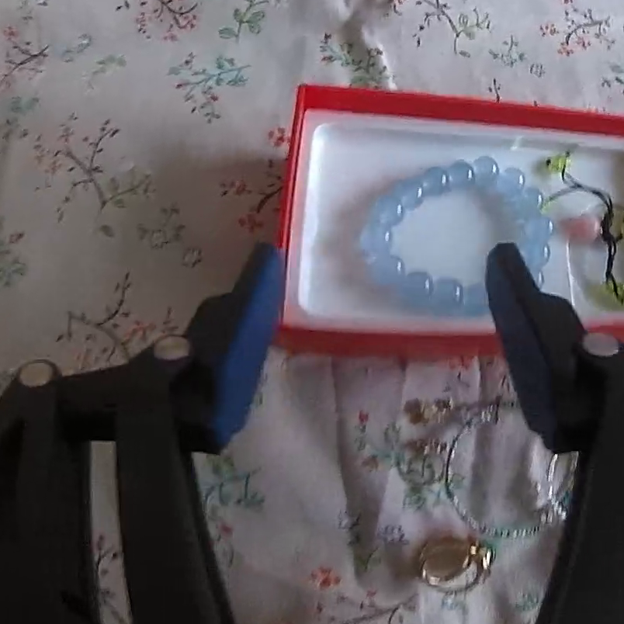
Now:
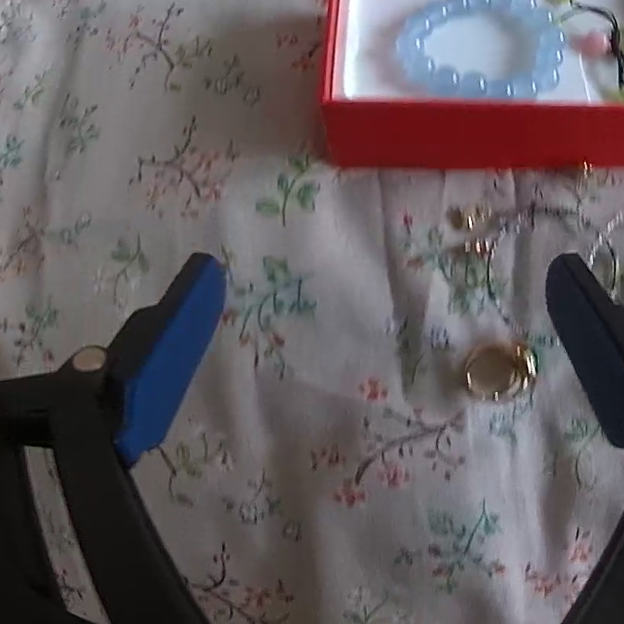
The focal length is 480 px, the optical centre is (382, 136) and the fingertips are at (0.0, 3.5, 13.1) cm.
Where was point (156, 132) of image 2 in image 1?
[86, 283]
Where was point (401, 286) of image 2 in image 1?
[355, 483]
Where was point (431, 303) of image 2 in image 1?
[385, 502]
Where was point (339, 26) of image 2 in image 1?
[296, 204]
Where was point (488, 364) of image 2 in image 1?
[443, 556]
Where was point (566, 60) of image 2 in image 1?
[552, 254]
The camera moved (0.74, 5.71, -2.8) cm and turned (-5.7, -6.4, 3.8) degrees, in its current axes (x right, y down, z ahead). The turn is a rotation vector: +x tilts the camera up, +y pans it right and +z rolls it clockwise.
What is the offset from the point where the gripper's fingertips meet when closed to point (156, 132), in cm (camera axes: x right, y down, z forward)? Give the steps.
Match in image 1: (86, 283)
Lens distortion: too large to triangulate
Estimated depth ~ 22.6 cm
Right of the camera ~ -11.5 cm
Down from the camera ~ -0.2 cm
From the fingertips = (right, down, depth) - fingertips = (-11.5, -0.2, 22.6) - (0.0, 3.5, 13.1) = (-11.5, -3.7, 9.5) cm
Would closing now pinch that exact spot? no
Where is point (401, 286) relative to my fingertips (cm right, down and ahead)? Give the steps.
Match in image 1: (355, 483)
Lens distortion: too large to triangulate
Estimated depth ~ 19.0 cm
Right of the camera ~ 0.8 cm
Down from the camera ~ 6.1 cm
From the fingertips = (right, down, depth) - fingertips = (0.8, 6.1, 19.0) - (0.0, 3.5, 13.1) = (0.8, 2.6, 5.9) cm
Would closing now pinch that exact spot? no
